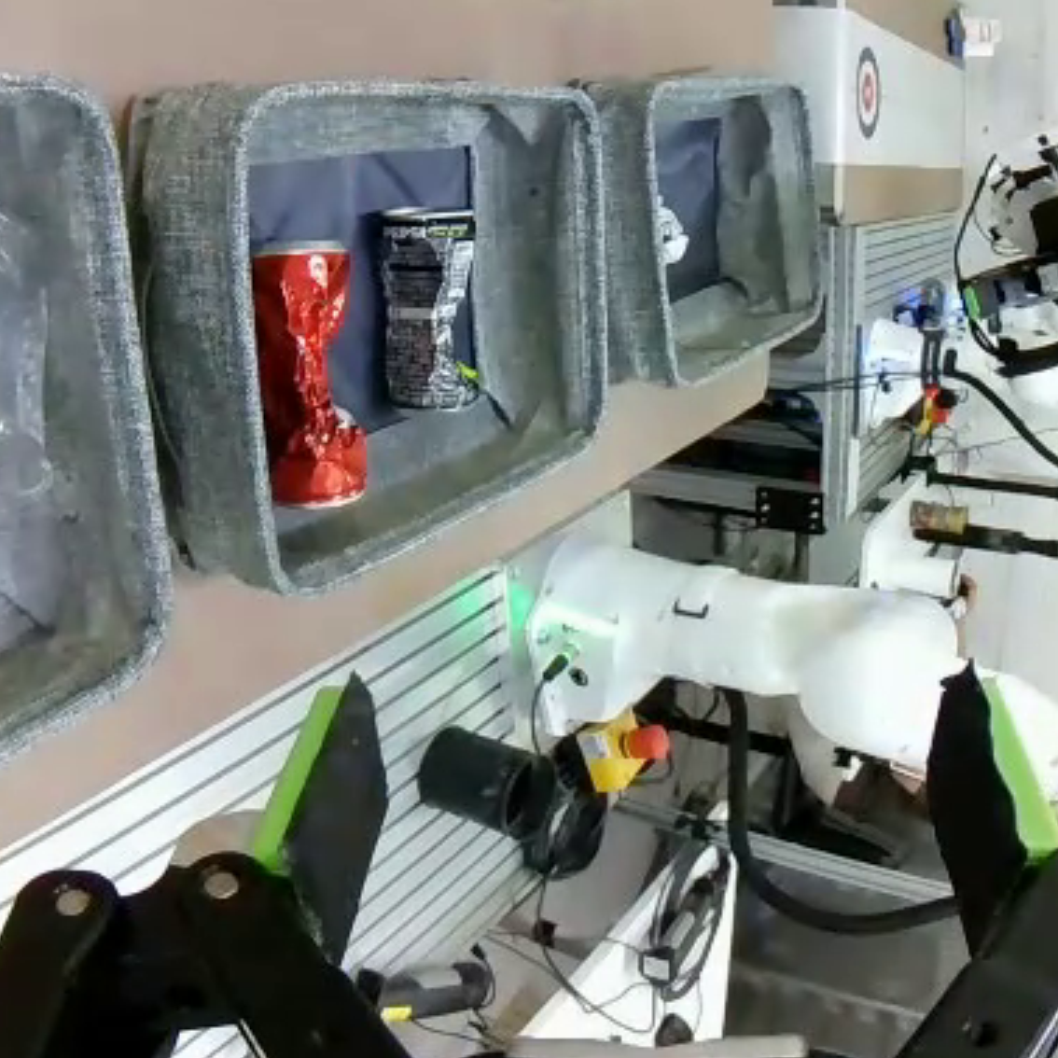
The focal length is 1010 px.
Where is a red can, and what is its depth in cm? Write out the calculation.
Position in the image: (300, 281)
Edge pixels: (297, 246), (321, 505)
Apparent size = sqrt((321 - 297)**2 + (505 - 246)**2) = 260 px
True size ~ 12.2 cm
Distance = focal length * true size / apparent size = 1010 * 12.2 / 260 = 47.4 cm
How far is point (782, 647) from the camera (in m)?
0.895
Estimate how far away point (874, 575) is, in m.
2.132
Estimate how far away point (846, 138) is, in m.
1.834
